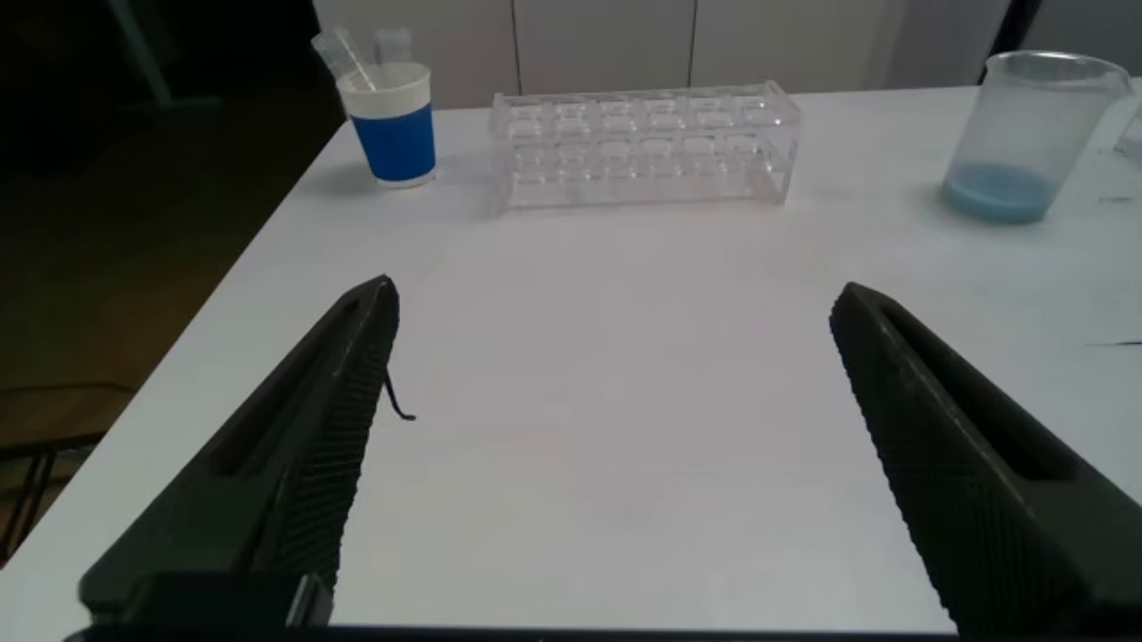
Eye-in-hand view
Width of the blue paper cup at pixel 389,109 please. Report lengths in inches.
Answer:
2.5 inches.
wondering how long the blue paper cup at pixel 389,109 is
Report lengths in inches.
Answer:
4.1 inches.
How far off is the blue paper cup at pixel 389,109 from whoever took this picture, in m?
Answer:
0.471 metres.
